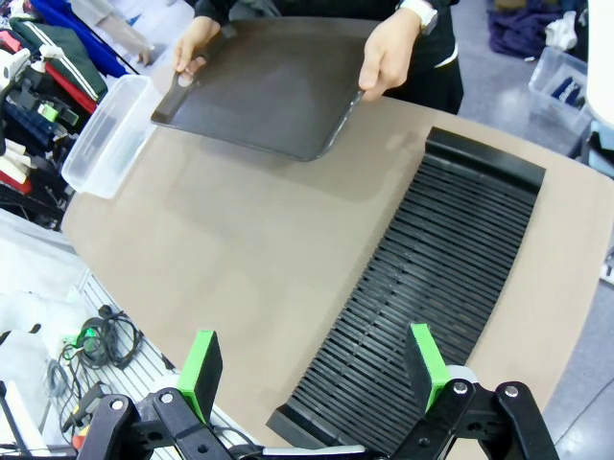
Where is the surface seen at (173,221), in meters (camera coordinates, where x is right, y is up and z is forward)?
(-0.272, 0.030, 0.667)

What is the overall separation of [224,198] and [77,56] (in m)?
1.365

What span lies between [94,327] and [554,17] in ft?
8.169

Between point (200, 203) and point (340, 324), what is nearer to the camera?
point (340, 324)

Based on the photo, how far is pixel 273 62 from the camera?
517mm

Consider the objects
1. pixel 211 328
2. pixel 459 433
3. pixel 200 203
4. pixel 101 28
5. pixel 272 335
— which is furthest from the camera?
pixel 101 28

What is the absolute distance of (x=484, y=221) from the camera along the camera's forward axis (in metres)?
0.425

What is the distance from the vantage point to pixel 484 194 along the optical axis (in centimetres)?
43.5

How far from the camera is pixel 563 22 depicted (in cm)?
122.1

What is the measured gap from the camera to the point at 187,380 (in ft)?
0.343

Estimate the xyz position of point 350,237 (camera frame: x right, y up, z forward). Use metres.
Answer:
(0.064, -0.001, 0.515)

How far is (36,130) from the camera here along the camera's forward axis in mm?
1337

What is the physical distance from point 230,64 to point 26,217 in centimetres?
236.1

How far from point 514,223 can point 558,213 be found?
8.1cm

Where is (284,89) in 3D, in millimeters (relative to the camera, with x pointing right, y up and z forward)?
(-35, 220, 488)

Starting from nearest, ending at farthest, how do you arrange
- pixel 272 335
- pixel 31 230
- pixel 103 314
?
pixel 272 335 → pixel 103 314 → pixel 31 230

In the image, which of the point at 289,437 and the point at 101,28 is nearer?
the point at 289,437

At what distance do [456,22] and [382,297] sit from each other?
208.1 centimetres

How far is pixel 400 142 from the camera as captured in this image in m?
0.535

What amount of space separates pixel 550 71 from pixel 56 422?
2563mm

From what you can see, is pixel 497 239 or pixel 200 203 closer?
pixel 497 239

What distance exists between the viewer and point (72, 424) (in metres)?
0.659

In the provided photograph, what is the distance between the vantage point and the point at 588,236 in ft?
1.227
